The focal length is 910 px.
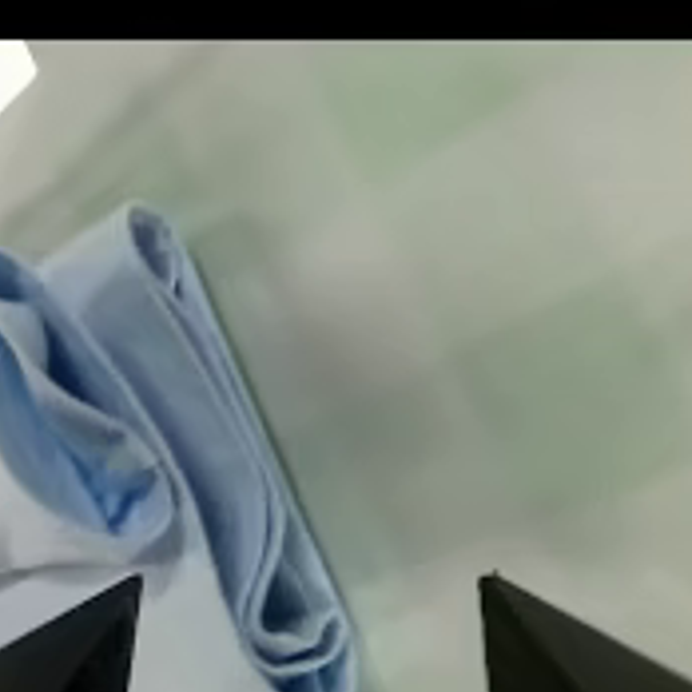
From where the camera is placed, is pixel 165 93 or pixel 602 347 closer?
pixel 602 347

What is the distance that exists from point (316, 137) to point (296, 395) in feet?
0.19

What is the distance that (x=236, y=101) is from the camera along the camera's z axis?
0.22m

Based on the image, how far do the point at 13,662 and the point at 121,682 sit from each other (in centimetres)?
3.8

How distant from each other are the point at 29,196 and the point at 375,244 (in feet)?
0.35

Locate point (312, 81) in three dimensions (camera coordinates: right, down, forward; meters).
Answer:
(-0.008, -0.058, 0.207)

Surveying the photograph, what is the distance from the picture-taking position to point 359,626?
21.0 cm

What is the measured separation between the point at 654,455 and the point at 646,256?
0.04 m

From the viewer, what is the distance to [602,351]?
179mm

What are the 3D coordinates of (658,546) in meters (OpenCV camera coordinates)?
(0.060, 0.039, 0.175)

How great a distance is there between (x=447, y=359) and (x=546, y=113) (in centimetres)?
5.2

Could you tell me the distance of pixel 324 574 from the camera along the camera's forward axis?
0.697ft

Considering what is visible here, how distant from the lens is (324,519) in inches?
8.35

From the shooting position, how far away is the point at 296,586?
21.3 cm

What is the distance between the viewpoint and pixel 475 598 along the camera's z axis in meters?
0.19

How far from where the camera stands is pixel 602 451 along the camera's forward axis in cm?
18.0

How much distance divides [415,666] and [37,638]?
0.293ft

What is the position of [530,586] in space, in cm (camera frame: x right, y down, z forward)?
(3.8, 5.0, 18.8)

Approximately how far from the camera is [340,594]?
212 mm
